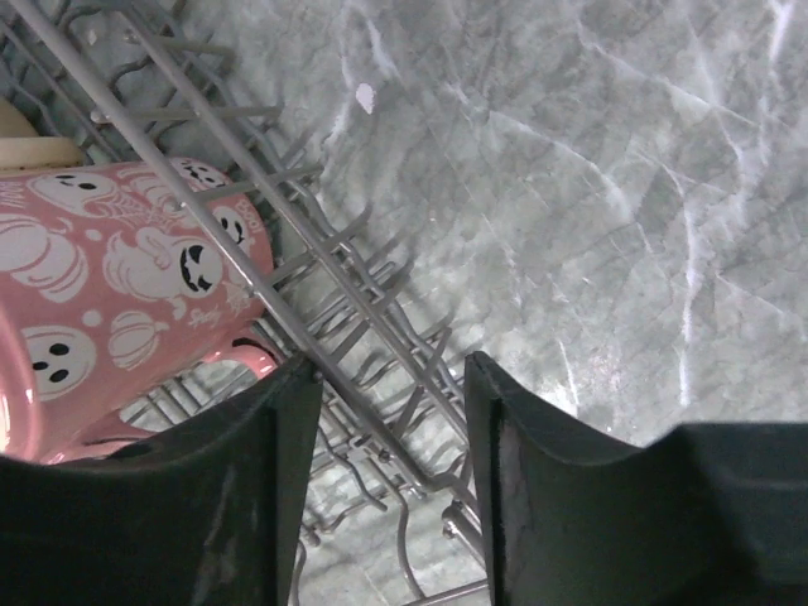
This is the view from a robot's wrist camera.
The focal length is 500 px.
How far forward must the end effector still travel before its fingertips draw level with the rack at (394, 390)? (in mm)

38

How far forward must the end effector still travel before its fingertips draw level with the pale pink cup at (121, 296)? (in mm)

14

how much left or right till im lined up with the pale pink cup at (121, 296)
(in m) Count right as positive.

-0.086

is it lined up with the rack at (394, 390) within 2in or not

no

